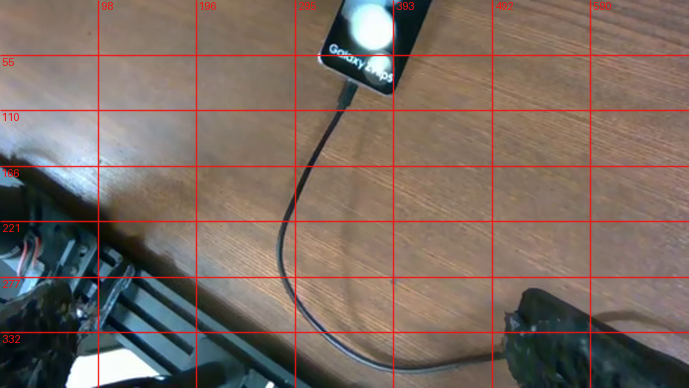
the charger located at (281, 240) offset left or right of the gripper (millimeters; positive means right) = -16
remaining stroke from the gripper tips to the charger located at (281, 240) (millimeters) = 232
